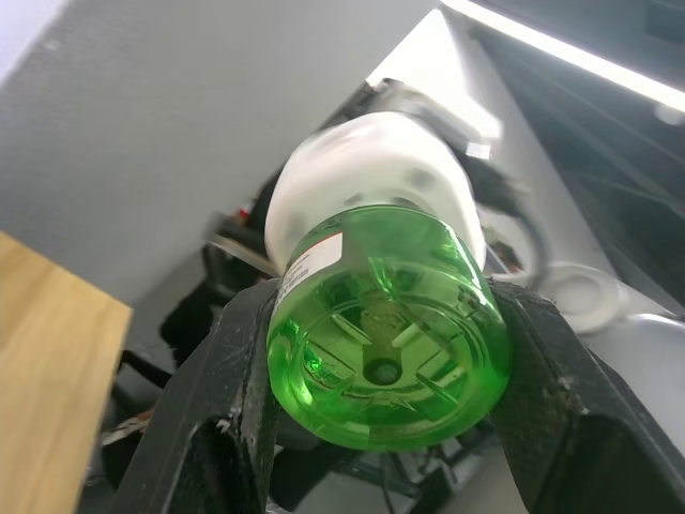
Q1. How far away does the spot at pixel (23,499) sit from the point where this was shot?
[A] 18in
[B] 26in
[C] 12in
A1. C

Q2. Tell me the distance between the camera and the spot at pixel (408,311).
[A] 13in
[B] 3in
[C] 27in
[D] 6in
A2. B

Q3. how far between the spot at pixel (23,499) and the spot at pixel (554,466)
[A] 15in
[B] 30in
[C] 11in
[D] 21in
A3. A

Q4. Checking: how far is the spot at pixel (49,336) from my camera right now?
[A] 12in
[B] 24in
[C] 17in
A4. C

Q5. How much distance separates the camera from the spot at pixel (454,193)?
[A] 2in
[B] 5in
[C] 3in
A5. B

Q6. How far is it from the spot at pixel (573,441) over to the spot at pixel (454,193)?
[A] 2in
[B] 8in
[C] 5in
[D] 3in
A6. D

